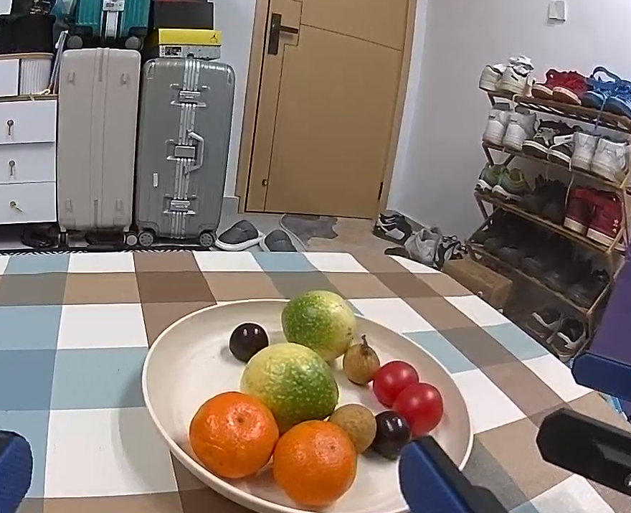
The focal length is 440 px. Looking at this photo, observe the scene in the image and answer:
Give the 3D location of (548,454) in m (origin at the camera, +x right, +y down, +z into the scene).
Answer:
(0.085, 0.063, 0.127)

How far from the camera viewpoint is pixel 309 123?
7.500 feet

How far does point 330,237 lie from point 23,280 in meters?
1.842

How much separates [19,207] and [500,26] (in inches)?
89.84

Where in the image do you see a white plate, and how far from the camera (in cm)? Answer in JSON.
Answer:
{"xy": [197, 353], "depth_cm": 27.8}

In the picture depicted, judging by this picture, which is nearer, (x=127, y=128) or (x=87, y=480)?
(x=87, y=480)

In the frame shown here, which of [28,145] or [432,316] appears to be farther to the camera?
[28,145]

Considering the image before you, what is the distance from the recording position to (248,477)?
196 millimetres

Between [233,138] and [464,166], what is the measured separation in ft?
3.855

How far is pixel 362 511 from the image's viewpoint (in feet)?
0.625

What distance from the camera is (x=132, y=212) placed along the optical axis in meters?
1.589

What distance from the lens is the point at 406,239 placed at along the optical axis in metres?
2.286

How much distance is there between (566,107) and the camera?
4.347 ft

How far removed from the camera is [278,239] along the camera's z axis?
5.697 ft

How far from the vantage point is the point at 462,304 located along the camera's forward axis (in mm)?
487

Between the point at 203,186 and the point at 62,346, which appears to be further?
the point at 203,186

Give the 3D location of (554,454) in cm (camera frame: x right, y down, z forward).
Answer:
(8.7, 6.3, 12.5)

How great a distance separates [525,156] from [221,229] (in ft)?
4.312

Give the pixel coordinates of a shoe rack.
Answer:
[564, 174]
